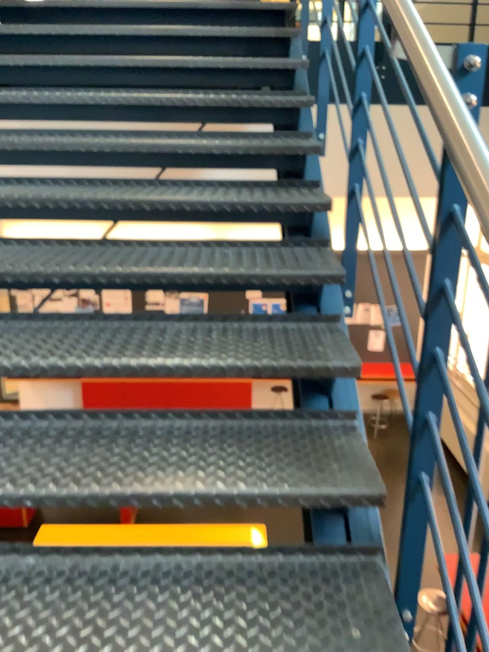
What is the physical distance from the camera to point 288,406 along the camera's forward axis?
5.70 feet

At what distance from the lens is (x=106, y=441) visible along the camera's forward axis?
1407 millimetres

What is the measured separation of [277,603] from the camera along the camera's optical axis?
3.79 ft

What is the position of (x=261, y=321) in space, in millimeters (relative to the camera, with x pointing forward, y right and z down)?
(1697, 49, -12)

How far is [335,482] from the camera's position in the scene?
4.21 ft

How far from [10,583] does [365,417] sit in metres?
0.84

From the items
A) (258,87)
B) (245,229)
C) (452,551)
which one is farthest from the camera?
(258,87)

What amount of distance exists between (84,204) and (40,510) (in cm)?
116

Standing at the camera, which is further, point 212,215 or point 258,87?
point 258,87

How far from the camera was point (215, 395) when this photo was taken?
5.37 feet

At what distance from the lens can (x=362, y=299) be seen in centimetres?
169

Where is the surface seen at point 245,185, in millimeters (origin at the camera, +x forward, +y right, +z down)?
(2197, 2, -525)

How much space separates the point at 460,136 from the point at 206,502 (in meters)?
0.87

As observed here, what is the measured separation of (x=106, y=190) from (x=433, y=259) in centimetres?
139

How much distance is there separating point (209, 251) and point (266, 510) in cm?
90

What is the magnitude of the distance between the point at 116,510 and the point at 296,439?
46 centimetres

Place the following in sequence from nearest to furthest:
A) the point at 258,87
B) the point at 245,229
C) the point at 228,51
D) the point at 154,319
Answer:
the point at 154,319 → the point at 245,229 → the point at 258,87 → the point at 228,51

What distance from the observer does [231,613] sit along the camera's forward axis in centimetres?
113

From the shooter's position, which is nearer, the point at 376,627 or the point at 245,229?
the point at 376,627

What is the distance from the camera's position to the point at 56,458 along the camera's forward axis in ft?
4.42

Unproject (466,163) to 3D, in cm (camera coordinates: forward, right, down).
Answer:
(64, 24, -18)

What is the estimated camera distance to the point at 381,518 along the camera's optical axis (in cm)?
131

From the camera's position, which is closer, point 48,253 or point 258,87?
point 48,253
